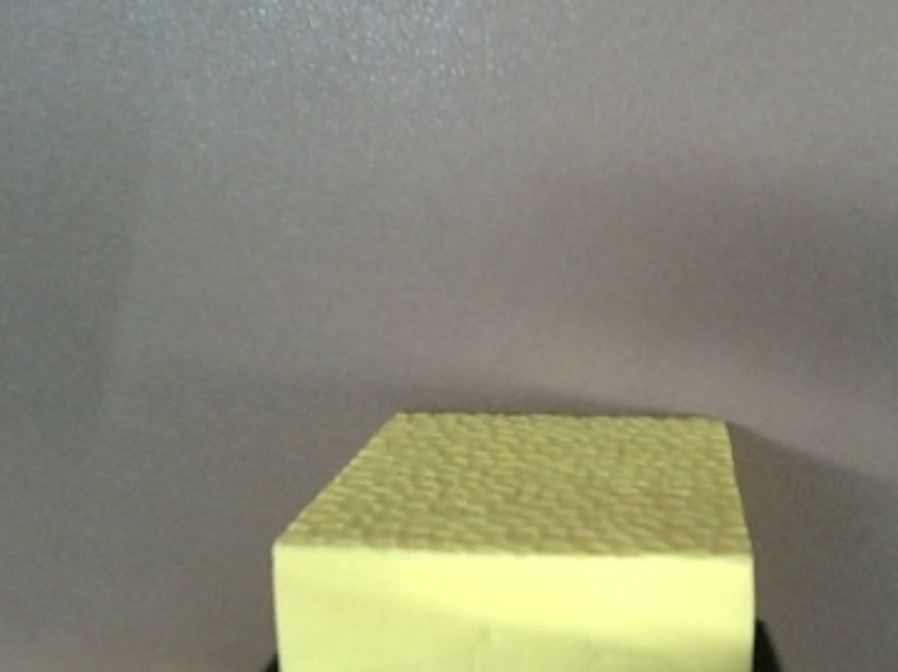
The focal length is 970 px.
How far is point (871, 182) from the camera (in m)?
0.161
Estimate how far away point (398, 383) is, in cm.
17.6
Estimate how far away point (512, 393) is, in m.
0.175
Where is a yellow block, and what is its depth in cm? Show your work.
Position in the image: (517, 608)
Endpoints: (281, 663), (750, 663)
Size in the image = 750 - 281 = 469 px
Physical size ≈ 6.0 cm
Distance = focal length * physical size / size in the image = 970 * 6.0 / 469 = 12.4 cm
